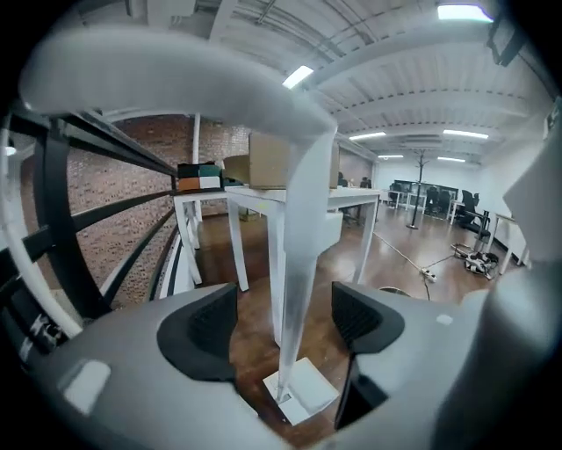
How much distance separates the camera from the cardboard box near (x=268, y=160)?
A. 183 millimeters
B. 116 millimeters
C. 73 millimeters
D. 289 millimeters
D
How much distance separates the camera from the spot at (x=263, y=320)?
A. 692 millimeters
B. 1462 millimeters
A
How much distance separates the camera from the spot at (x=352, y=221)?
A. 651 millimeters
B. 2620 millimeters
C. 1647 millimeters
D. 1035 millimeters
B
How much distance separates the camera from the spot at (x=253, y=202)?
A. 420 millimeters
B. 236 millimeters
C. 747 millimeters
A
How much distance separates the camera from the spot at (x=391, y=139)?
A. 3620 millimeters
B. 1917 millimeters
A
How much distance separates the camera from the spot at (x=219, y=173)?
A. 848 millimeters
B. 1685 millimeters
A
